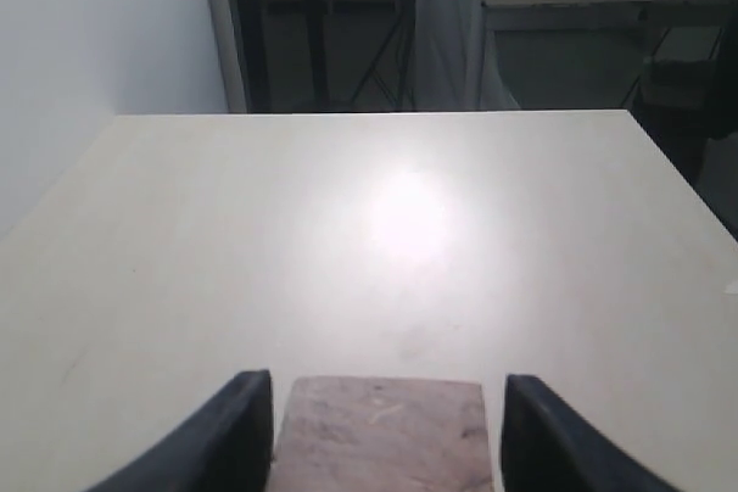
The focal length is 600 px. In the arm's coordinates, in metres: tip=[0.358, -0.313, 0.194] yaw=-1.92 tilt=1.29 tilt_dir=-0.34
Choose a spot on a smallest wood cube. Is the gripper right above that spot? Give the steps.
Smallest wood cube: pixel (385, 473)
Going straight down, the gripper lands at: (395, 416)
Offset right in the picture ≈ -0.002 m
Offset up in the picture ≈ -0.018 m
Picture right, in the arm's axes = (cos(yaw), sin(yaw)) = (cos(-1.92), sin(-1.92)) = (-0.342, -0.940)
Picture up, in the arm's axes = (-sin(yaw), cos(yaw)) = (0.940, -0.342)
Move = offset right * picture right + offset up * picture up = -0.002 * (-0.342, -0.940) + (-0.018) * (0.940, -0.342) = (-0.016, 0.008) m
Target = tip + move = (0.358, -0.313) + (-0.016, 0.008) = (0.342, -0.305) m
Length of the move = sqrt((-0.016)^2 + 0.008^2) = 0.018 m
Lined up (within 0.02 m)? 0.018 < 0.02, so yes
